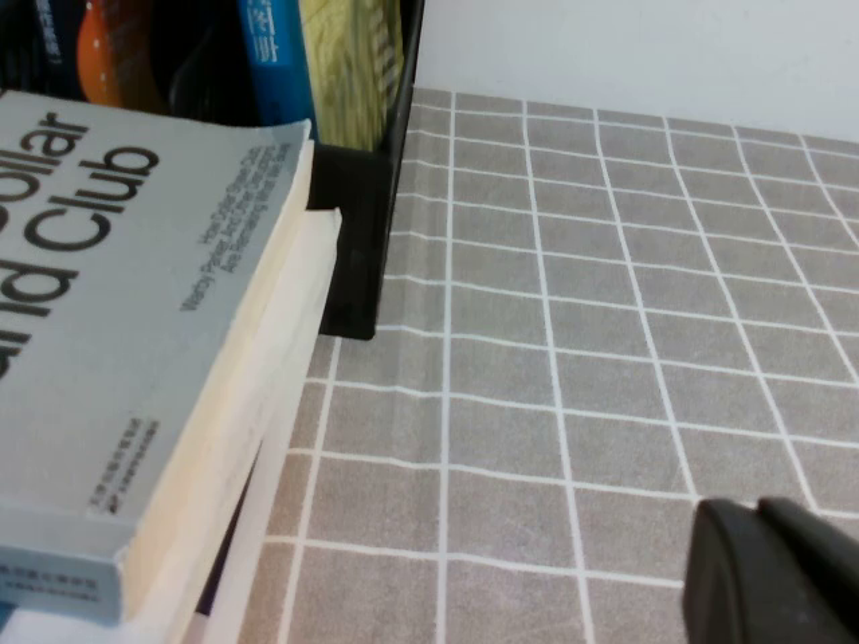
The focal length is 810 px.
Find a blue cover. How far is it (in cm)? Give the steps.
Position in the image: (270, 20)
Edges: (251, 72), (306, 64)
Apparent size = sqrt((306 - 251)^2 + (72 - 64)^2) = 56 px
Physical size: about 2.4 cm
Distance from the camera = focal length * physical size / apparent size = 810 * 2.4 / 56 = 34.7 cm
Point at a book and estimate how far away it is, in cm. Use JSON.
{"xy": [148, 227], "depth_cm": 24.2}
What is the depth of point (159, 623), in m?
0.180
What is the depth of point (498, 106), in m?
0.569
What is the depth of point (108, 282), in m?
0.221
